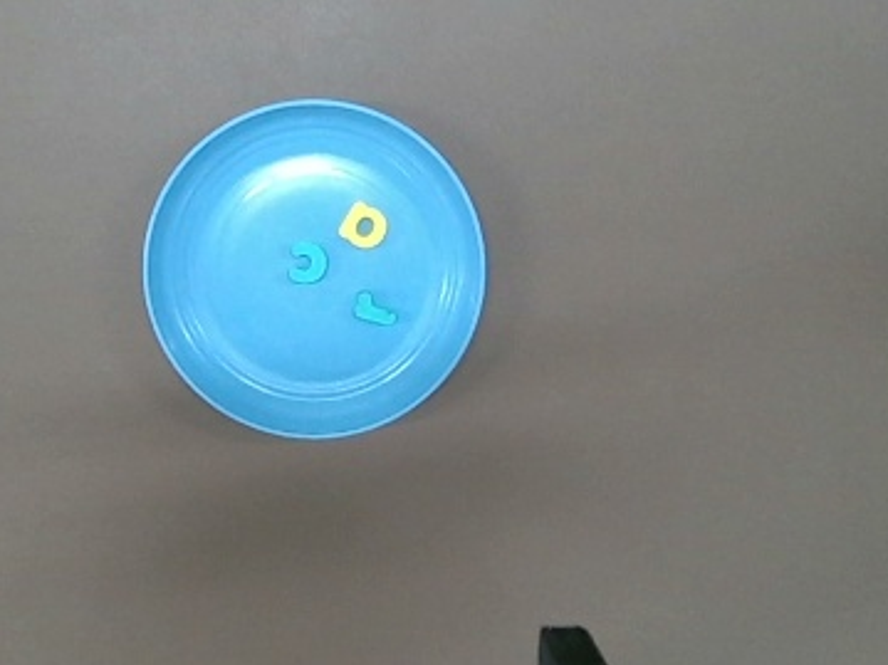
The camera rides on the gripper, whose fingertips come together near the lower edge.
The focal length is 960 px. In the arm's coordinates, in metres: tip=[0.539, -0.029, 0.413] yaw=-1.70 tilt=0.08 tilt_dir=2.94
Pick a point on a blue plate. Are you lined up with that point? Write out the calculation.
Blue plate: pixel (315, 275)
Spot straight below the gripper: (306, 277)
Offset right in the picture: about 0.005 m
Offset up in the picture: about 0.002 m
Picture right, in the arm's axes = (cos(yaw), sin(yaw)) = (cos(-1.70), sin(-1.70)) = (-0.129, -0.992)
Picture up, in the arm's axes = (-sin(yaw), cos(yaw)) = (0.992, -0.129)
Move = offset right * picture right + offset up * picture up = 0.005 * (-0.129, -0.992) + 0.002 * (0.992, -0.129) = (0.001, -0.005) m
Goal = tip + move = (0.539, -0.029) + (0.001, -0.005) = (0.540, -0.034) m
Distance to move = sqrt(0.001^2 + (-0.005)^2) = 0.005 m
Lined up (within 0.02 m)? 0.005 < 0.02, so yes
